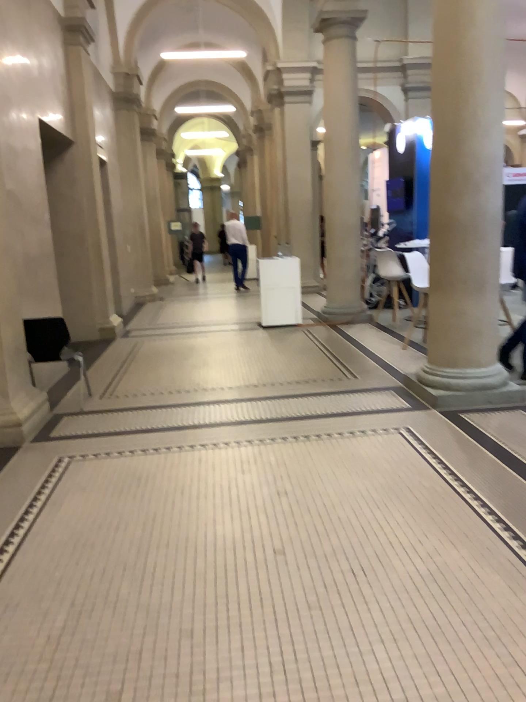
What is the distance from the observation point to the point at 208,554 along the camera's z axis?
267 cm

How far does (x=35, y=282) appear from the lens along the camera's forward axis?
15.6 feet

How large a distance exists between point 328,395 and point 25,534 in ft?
8.82

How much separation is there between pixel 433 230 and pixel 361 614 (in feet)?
10.2

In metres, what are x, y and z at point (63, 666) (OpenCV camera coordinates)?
(-0.69, 1.12, 2.02)

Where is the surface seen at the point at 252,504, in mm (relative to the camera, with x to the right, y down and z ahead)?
(-53, 867, 3137)

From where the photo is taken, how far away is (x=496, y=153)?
426cm

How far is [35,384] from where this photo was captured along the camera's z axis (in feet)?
15.1

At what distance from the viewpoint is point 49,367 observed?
4.77 meters

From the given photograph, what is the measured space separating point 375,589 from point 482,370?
2.64 meters

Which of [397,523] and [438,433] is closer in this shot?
[397,523]

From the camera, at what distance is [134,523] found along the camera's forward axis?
2.98m

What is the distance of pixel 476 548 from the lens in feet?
8.51

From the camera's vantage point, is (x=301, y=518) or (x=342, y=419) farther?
(x=342, y=419)

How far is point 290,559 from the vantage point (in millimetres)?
2598

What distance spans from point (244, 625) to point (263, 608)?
0.38ft

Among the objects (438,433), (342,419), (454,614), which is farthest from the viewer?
(342,419)

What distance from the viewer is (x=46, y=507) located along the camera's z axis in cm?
322

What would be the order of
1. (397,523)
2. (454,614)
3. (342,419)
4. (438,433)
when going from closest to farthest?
(454,614) < (397,523) < (438,433) < (342,419)

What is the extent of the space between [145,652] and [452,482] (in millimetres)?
1919

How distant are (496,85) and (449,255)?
124cm

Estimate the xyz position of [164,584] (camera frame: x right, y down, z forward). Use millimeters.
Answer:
(-411, 1014, 2459)
